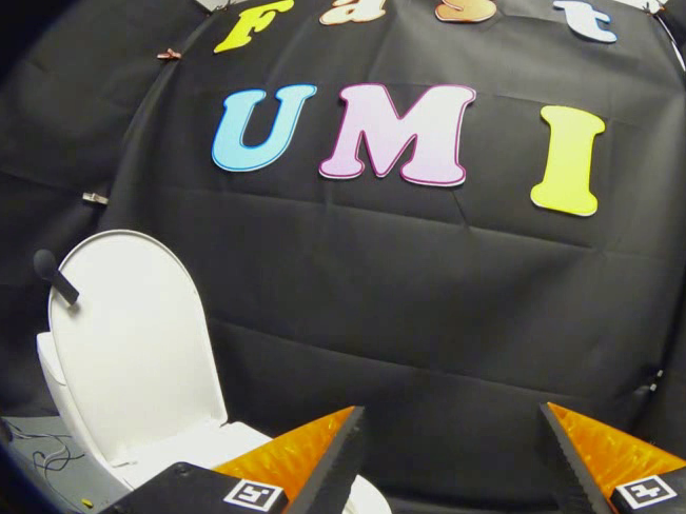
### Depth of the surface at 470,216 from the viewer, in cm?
72.0 cm

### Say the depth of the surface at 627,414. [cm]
54.8 cm

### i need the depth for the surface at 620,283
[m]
0.580 m

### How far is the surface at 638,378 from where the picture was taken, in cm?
54.5 cm

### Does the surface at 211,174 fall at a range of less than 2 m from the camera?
Yes

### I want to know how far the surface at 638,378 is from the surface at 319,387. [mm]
797 mm

